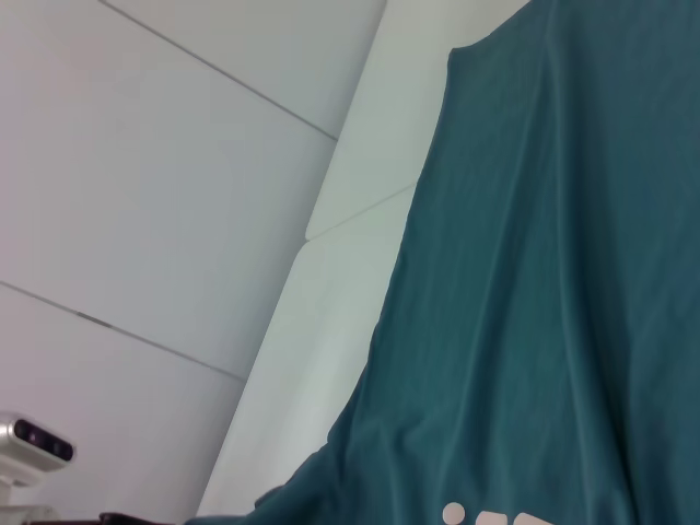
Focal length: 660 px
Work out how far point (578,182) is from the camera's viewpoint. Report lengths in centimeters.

41.9 centimeters.

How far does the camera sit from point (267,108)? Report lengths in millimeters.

1023 millimeters.

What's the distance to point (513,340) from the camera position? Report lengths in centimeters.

41.6 centimeters.

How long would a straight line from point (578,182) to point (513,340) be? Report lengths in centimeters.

10.8 centimeters.

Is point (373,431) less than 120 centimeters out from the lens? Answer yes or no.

Yes.

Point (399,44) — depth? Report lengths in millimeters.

978 millimeters.

